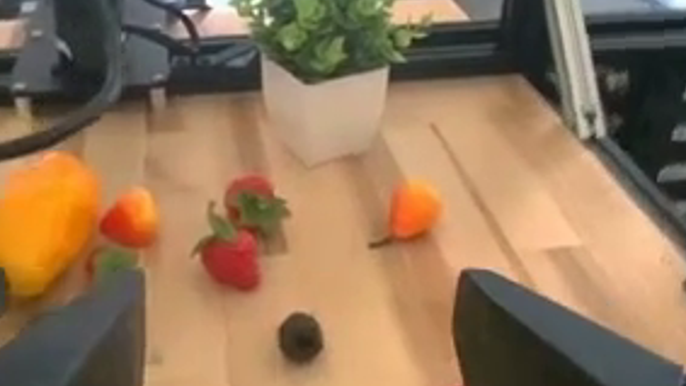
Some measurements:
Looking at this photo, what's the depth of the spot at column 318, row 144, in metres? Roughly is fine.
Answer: 0.54 m or so.
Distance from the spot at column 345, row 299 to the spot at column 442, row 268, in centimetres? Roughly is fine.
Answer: My estimate is 6 cm.
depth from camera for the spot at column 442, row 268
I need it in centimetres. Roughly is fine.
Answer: Around 47 cm.
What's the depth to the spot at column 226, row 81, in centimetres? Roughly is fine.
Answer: Approximately 64 cm.
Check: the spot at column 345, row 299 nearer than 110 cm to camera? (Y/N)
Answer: Y
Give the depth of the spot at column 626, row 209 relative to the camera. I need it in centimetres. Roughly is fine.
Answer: About 53 cm.
